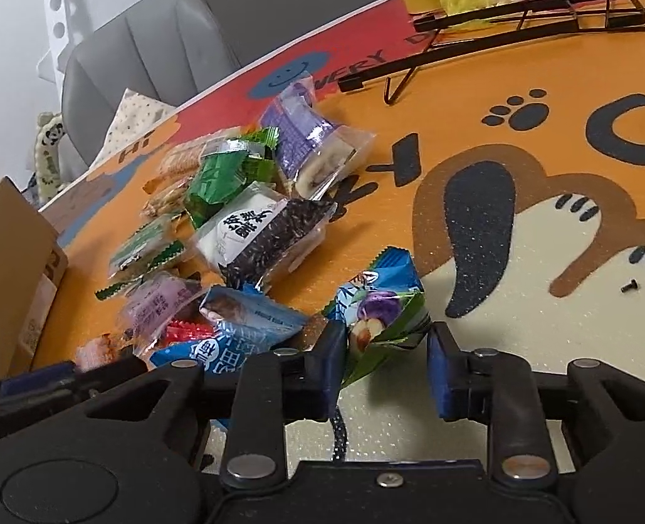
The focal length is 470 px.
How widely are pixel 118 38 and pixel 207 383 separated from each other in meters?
1.157

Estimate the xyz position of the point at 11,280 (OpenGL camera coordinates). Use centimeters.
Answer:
(-23.7, -1.9, -29.9)

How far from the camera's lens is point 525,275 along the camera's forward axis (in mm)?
171

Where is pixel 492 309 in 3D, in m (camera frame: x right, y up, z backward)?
(0.063, -0.019, -0.168)

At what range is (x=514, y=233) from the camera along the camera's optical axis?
0.187 m

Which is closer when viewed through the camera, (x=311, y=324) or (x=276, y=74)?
(x=311, y=324)

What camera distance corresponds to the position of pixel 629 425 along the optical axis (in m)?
0.059

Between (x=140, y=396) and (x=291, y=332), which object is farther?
(x=291, y=332)

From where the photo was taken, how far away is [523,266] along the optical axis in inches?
6.86

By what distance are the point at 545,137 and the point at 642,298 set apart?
0.114 metres

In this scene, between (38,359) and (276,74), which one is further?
(276,74)

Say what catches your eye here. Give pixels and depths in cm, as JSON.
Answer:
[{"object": "blue-green candy packet", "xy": [380, 318], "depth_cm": 13.4}]

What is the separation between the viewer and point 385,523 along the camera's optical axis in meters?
0.050

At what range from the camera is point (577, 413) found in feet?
0.254

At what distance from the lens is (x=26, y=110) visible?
1692 millimetres

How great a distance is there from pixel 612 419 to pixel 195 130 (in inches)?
18.77

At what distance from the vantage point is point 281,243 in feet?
0.719

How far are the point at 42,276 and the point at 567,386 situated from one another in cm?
38.0
